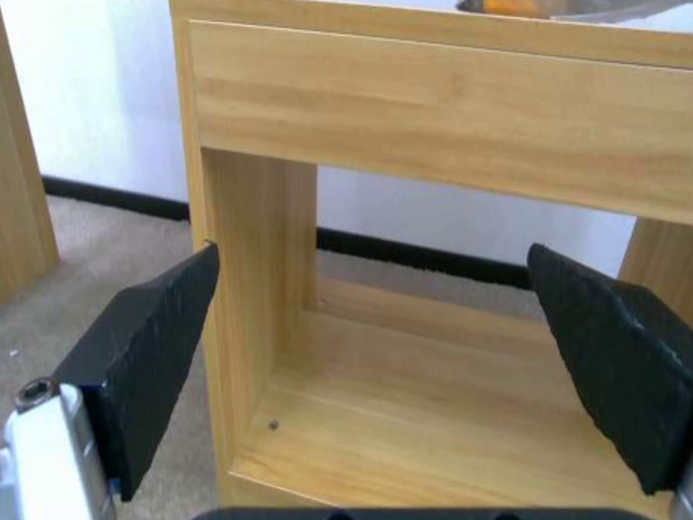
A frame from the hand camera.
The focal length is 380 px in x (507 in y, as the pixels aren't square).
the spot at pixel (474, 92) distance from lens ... 240 mm
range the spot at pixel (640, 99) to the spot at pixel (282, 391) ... 527 mm
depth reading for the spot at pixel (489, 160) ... 252 mm
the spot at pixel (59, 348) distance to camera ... 773 mm
